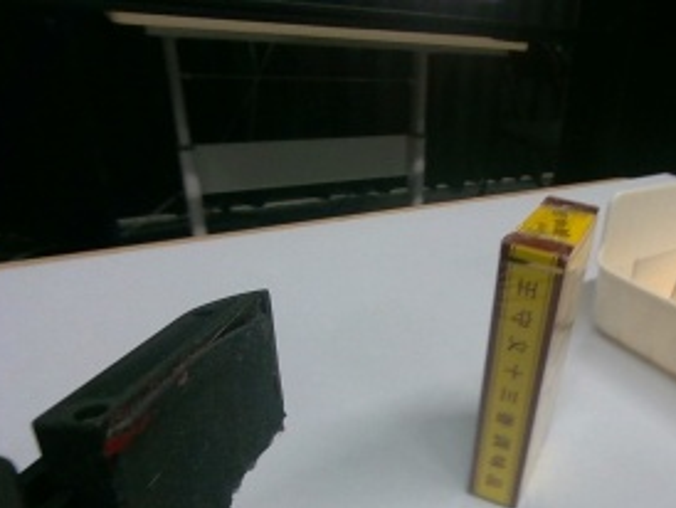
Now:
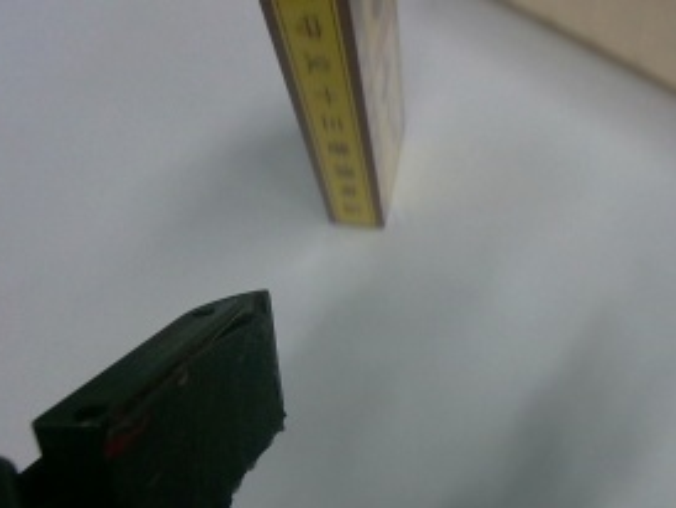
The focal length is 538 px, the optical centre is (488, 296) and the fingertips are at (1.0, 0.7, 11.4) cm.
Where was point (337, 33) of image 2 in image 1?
[541, 328]
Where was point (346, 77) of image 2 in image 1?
[535, 361]
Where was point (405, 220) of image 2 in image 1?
[535, 507]
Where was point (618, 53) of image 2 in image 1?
out of view
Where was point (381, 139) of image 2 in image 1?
[537, 426]
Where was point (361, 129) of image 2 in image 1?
[530, 408]
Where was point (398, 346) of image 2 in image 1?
out of view
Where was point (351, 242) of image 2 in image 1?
out of view
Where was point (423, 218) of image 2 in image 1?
out of view
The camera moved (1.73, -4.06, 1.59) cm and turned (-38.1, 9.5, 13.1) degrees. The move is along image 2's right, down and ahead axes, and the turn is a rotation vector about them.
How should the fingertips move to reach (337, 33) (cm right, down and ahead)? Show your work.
Match in image 1: (541, 328)
Lens distortion: small
Without the rotation = (541, 328) rotated by (38.1, -9.5, -13.1) degrees = (409, -78)
Shift in y = -78 − 33 = -111 px
Pixels from centre = -78 − 296 = -374 px
Depth = (focal length × move down − pixels from centre × move ahead) / shift = (538 × (-4.06) − (-374) × 1.59) / (-111) = (-2184.28 − (-594.66)) / (-111) = -1589.62 / (-111) = 14.3 cm
Right of the camera = (x − centre x) × depth / focal length = (337 − 488) × 14.3 / 538 = -4.0 cm
Down from the camera = (y − centre y) × depth / focal length = (33 − 296) × 14.3 / 538 = -7.0 cm
From the fingertips = (right, down, depth) − fingertips = (-4.0, -7.0, 14.3) − (1.0, 0.7, 11.4) = (-5.0, -7.7, 2.9) cm
Between the fingers? no
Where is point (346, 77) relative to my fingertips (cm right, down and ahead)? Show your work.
Match in image 1: (535, 361)
Lens distortion: small
Without the rotation = (535, 361) rotated by (38.1, -9.5, -13.1) degrees = (412, -31)
Shift in y = -31 − 77 = -108 px
Pixels from centre = -31 − 296 = -327 px
Depth = (focal length × move down − pixels from centre × move ahead) / shift = (538 × (-4.06) − (-327) × 1.59) / (-108) = (-2184.28 − (-519.93)) / (-108) = -1664.35 / (-108) = 15.4 cm
Right of the camera = (x − centre x) × depth / focal length = (346 − 488) × 15.4 / 538 = -4.1 cm
Down from the camera = (y − centre y) × depth / focal length = (77 − 296) × 15.4 / 538 = -6.3 cm
From the fingertips = (right, down, depth) − fingertips = (-4.1, -6.3, 15.4) − (1.0, 0.7, 11.4) = (-5.1, -7.0, 4.0) cm
Between the fingers? no
